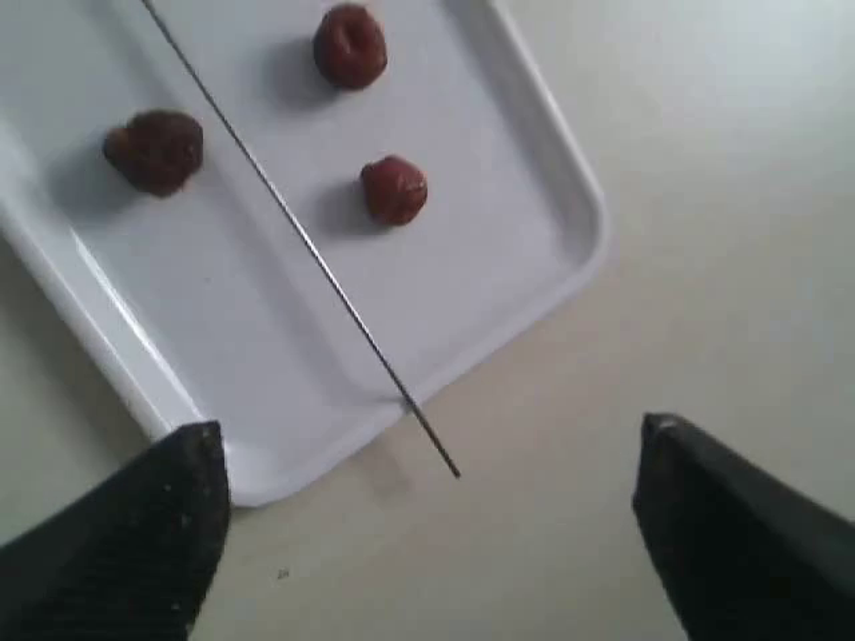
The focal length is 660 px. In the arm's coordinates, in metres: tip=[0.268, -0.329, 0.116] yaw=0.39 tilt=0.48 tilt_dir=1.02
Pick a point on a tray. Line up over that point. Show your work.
Tray: at (203, 307)
Where the gripper would land: (293, 350)
Offset right in the image ≈ -0.030 m
Offset up in the image ≈ 0.017 m
Image right, in the arm's axes = (cos(yaw), sin(yaw)) = (cos(0.39), sin(0.39)) = (0.925, 0.380)
Image up, in the arm's axes = (-sin(yaw), cos(yaw)) = (-0.380, 0.925)
Move = offset right × image right + offset up × image up = -0.030 × (0.925, 0.380) + 0.017 × (-0.380, 0.925) = (-0.034, 0.004) m
Goal = tip + move = (0.268, -0.329) + (-0.034, 0.004) = (0.234, -0.325) m
Length of the move = √((-0.034)² + 0.004²) = 0.034 m
Lined up before moving (within 0.02 m)? 0.034 ≥ 0.02, so no
